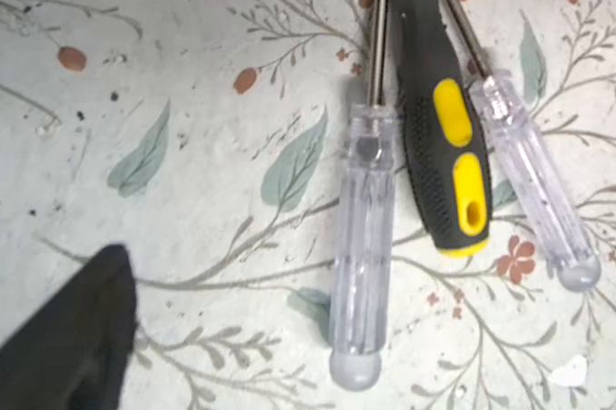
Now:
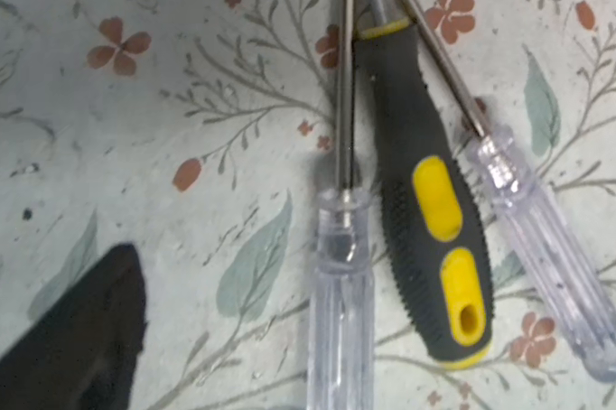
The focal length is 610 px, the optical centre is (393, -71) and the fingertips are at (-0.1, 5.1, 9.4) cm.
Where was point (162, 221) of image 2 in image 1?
[222, 117]
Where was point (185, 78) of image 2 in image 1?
[249, 0]
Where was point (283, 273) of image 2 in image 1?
[317, 174]
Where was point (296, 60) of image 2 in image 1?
out of view
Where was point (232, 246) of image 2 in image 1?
[277, 146]
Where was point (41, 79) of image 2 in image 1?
out of view
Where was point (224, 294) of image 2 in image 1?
[267, 186]
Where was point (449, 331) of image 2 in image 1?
[457, 222]
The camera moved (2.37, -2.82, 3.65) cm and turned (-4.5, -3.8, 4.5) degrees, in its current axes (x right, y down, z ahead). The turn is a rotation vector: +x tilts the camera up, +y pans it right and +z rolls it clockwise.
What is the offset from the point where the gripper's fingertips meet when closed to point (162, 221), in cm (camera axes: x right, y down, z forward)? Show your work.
Same point in image 1: (222, 117)
Lens distortion: small
With the camera's turn undone = (222, 117) rotated by (4.5, 3.8, -4.5) degrees = (281, 74)
Disparity in y = 74 - 221 = -147 px
Pixels from centre = 74 - (-71) = 145 px
Depth = (focal length · move down - pixels from centre · move ahead) / disparity = (610 · (-2.82) - 145 · 3.65) / (-147) = (-1720.2 - 529.25) / (-147) = -2249.45 / (-147) = 15.3 cm
Right of the camera ≈ -5.8 cm
Down from the camera ≈ 6.9 cm
Offset = (right, down, depth) - fingertips = (-5.8, 6.9, 15.3) - (-0.1, 5.1, 9.4) = (-5.7, 1.8, 5.9) cm
If I closed now, would that point be between the fingertips? no
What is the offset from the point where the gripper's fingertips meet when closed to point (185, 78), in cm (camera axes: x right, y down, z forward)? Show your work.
Same point in image 1: (249, 0)
Lens distortion: small
With the camera's turn undone = (249, 0) rotated by (4.5, 3.8, -4.5) degrees = (296, -40)
Disparity in y = -40 - 78 = -118 px
Pixels from centre = -40 - (-71) = 31 px
Depth = (focal length · move down - pixels from centre · move ahead) / disparity = (610 · (-2.82) - 31 · 3.65) / (-118) = (-1720.2 - 113.15) / (-118) = -1833.35 / (-118) = 15.5 cm
Right of the camera ≈ -5.3 cm
Down from the camera ≈ 3.5 cm
Offset = (right, down, depth) - fingertips = (-5.3, 3.5, 15.5) - (-0.1, 5.1, 9.4) = (-5.2, -1.6, 6.1) cm
If I closed now, would that point be between the fingertips? no
